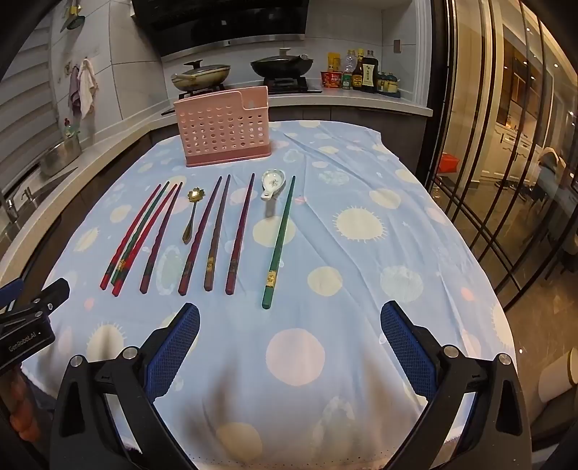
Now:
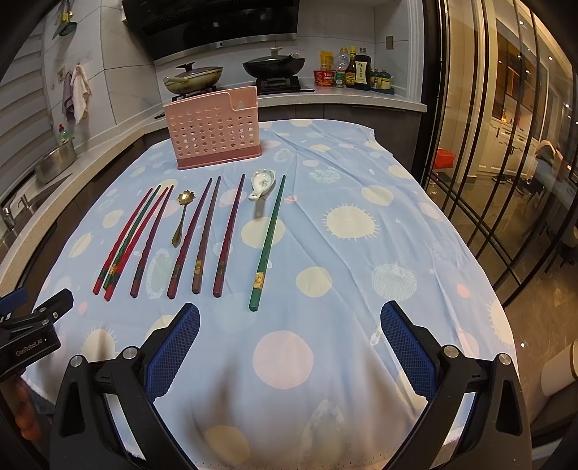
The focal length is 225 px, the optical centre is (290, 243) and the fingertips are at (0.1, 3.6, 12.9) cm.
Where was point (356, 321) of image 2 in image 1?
[366, 321]
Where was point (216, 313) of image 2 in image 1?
[228, 311]
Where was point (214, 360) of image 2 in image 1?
[226, 358]
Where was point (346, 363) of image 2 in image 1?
[357, 362]
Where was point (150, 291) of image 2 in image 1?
[160, 287]
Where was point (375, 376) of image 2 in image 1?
[384, 374]
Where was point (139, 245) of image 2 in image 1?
[149, 241]
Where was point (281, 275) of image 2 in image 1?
[293, 274]
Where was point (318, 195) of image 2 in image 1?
[327, 197]
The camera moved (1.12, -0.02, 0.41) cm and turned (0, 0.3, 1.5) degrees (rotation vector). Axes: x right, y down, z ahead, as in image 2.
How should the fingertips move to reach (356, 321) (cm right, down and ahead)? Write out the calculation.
In image 1: (366, 321)
Lens distortion: too large to triangulate
Depth ≈ 17.6 cm
Right of the camera ≈ 5.6 cm
Down from the camera ≈ 6.6 cm
Offset = (right, down, depth) − fingertips = (5.6, 6.6, 17.6) − (0.1, 3.6, 12.9) = (5.5, 3.0, 4.7) cm
Is that point where the fingertips would close? no
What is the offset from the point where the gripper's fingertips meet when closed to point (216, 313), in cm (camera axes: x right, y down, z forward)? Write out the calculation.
In image 1: (228, 311)
Lens distortion: too large to triangulate
Depth ≈ 18.7 cm
Right of the camera ≈ -6.6 cm
Down from the camera ≈ 6.4 cm
Offset = (right, down, depth) − fingertips = (-6.6, 6.4, 18.7) − (0.1, 3.6, 12.9) = (-6.7, 2.8, 5.8) cm
Is that point where the fingertips would close? no
